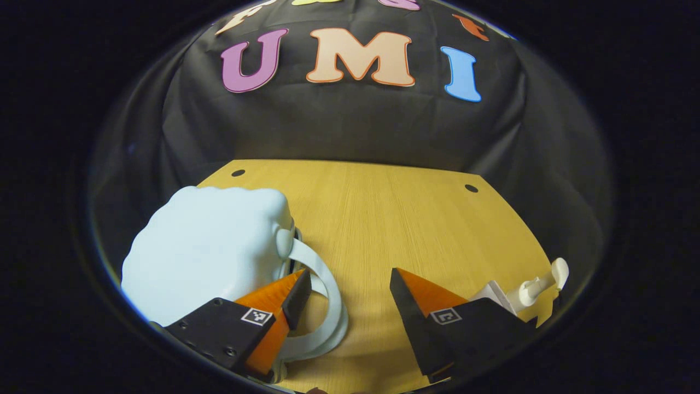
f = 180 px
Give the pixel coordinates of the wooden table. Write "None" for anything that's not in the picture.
<383, 219>
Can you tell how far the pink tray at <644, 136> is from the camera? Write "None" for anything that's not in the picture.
None
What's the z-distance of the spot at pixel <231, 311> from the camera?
6.0 cm
